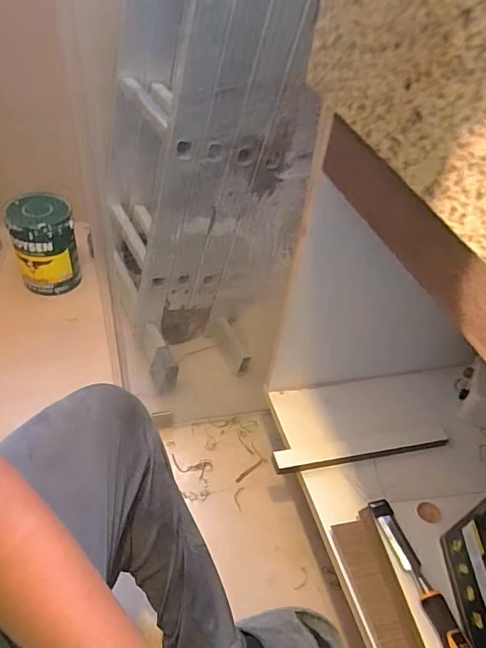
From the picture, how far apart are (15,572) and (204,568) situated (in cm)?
39.0

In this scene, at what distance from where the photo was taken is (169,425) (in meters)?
0.971

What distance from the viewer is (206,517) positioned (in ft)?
2.710

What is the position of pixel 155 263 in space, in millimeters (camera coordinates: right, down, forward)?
(-199, -112, 1052)

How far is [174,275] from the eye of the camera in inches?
42.44

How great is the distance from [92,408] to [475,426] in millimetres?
703

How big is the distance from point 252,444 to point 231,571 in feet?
0.921

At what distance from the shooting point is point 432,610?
1.819 feet

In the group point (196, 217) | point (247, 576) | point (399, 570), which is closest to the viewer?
point (399, 570)

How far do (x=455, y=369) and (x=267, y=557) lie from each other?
0.556 meters

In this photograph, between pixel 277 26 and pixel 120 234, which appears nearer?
pixel 277 26

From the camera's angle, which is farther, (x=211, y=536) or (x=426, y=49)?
(x=211, y=536)

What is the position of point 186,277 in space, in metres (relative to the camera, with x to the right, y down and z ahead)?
(-0.140, -0.087, 1.112)

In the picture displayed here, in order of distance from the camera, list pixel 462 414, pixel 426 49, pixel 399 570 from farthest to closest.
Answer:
pixel 462 414 → pixel 399 570 → pixel 426 49

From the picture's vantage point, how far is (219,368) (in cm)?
115.4

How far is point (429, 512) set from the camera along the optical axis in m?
0.699

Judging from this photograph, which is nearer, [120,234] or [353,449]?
[353,449]

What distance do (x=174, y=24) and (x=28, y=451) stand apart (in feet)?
3.306

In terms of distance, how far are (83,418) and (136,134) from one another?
921mm

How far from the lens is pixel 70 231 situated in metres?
1.284

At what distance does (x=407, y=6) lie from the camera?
0.436m

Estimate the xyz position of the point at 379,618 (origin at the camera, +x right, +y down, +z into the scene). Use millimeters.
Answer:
(189, 410, 577)

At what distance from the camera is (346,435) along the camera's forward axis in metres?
0.822
